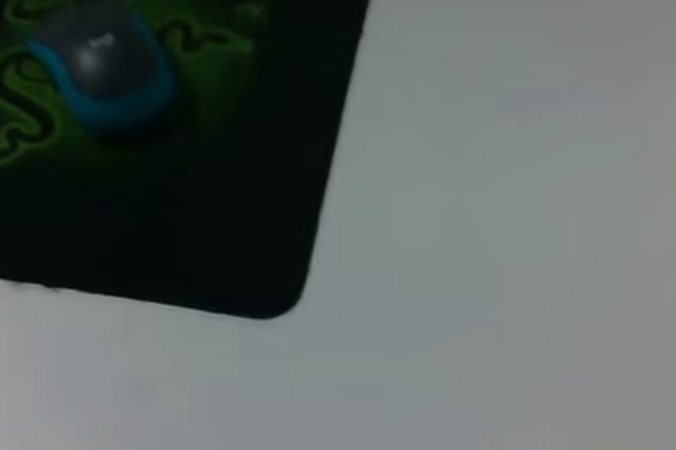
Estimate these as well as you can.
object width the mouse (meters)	0.054
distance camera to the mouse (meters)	0.468
